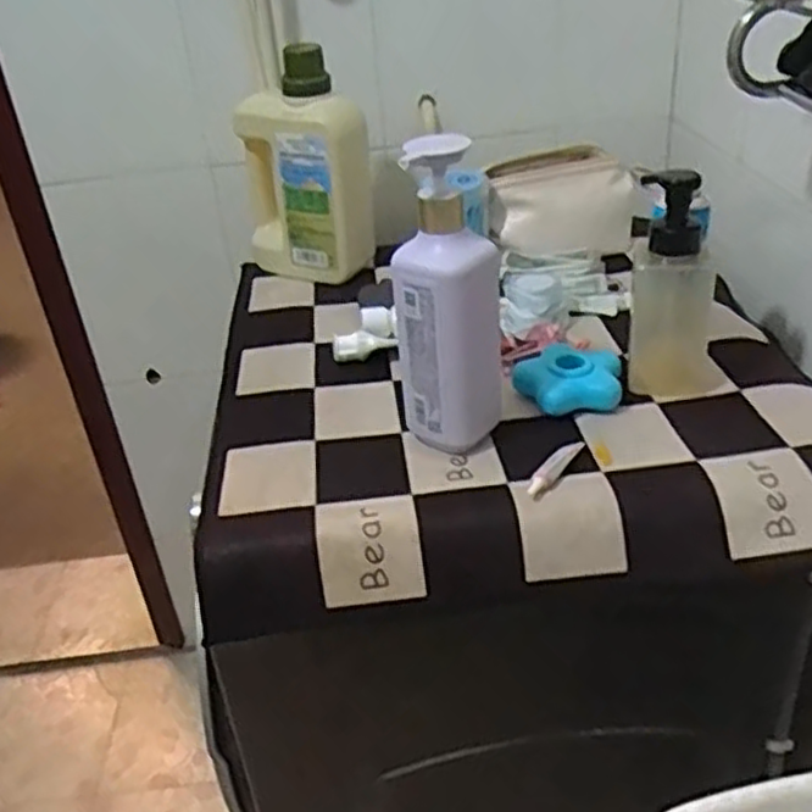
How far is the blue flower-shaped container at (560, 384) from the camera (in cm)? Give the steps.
Edges: (511, 382), (621, 383)
Actual span ≈ 10.6 cm
Apparent span = √((621 − 511)² + (383 − 382)²) = 110 px
Focal length ≈ 840 px
Distance = focal length × actual span ÷ apparent span = 840 × 10.6 ÷ 110 = 80.9 cm
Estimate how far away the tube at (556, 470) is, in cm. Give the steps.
Edges: (581, 441), (529, 497)
Actual span ≈ 6.3 cm
Apparent span = √((581 − 529)² + (497 − 441)²) = 76 px
Distance = focal length × actual span ÷ apparent span = 840 × 6.3 ÷ 76 = 69.6 cm
